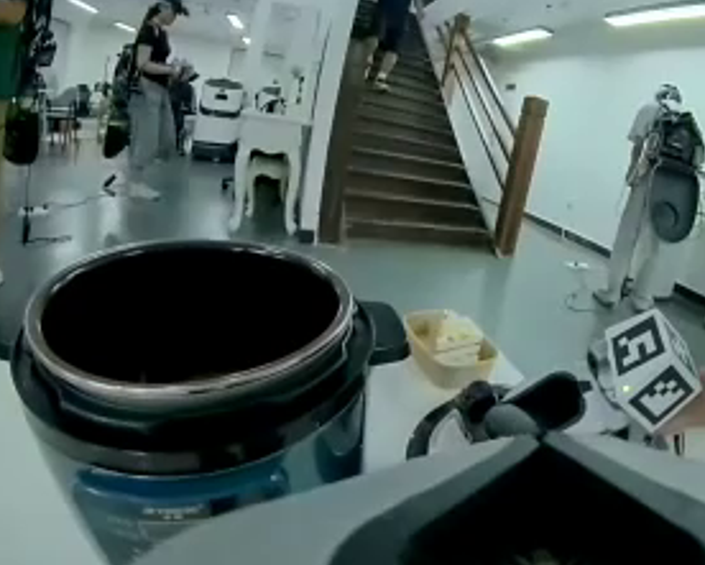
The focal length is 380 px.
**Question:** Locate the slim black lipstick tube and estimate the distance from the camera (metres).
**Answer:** not in the image

